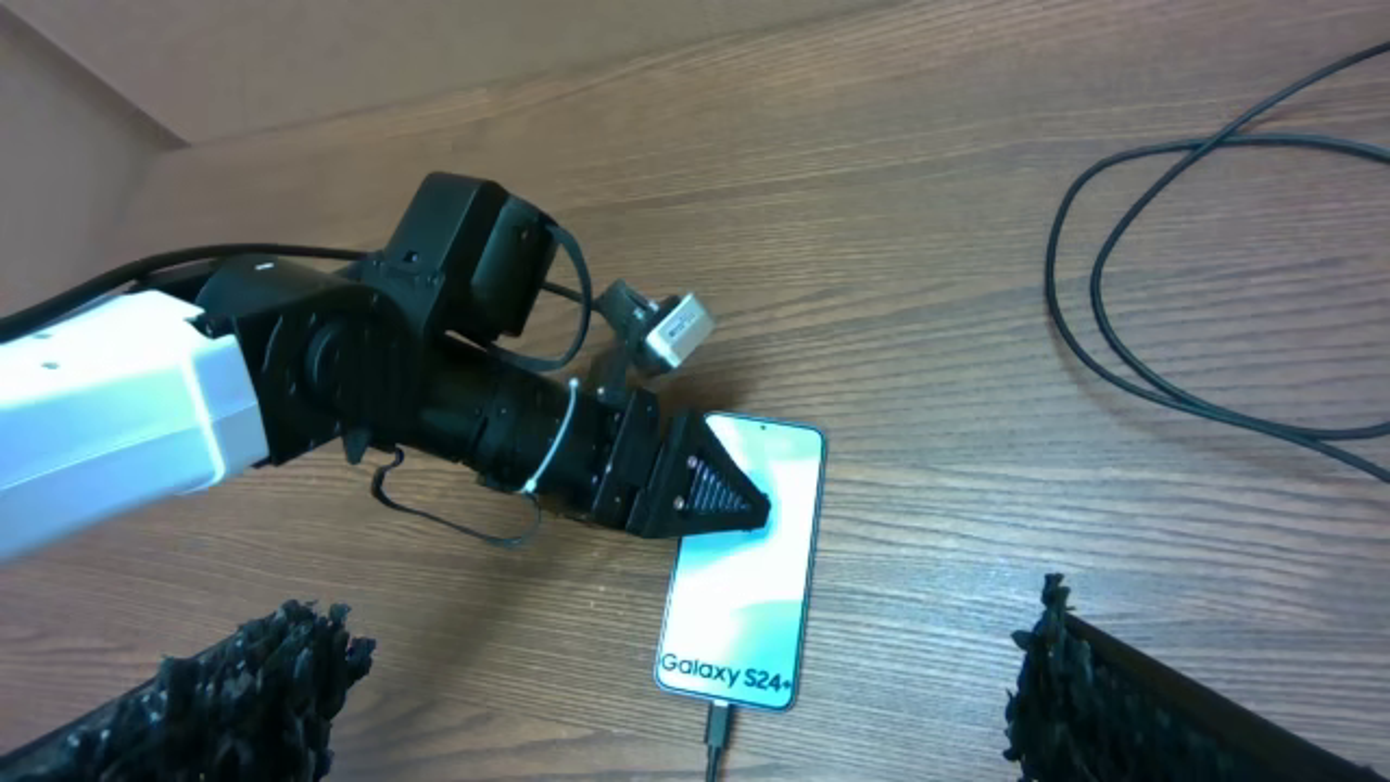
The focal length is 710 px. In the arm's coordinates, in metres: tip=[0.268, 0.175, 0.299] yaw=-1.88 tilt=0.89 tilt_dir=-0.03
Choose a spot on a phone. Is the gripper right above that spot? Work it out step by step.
Phone: at (741, 576)
Where the gripper would land: (882, 685)
Gap right in the picture ≈ -0.072 m
Gap up in the picture ≈ 0.058 m
Picture right, in the arm's axes = (cos(yaw), sin(yaw)) = (cos(-1.88), sin(-1.88)) = (-0.304, -0.953)
Picture up, in the arm's axes = (-sin(yaw), cos(yaw)) = (0.953, -0.304)
Move = gap right * picture right + gap up * picture up = -0.072 * (-0.304, -0.953) + 0.058 * (0.953, -0.304) = (0.077, 0.051) m
New position = tip + move = (0.268, 0.175) + (0.077, 0.051) = (0.345, 0.226) m
Distance to move = sqrt(0.077^2 + 0.051^2) = 0.092 m
Lined up (within 0.02 m)? 0.092 >= 0.02, so no
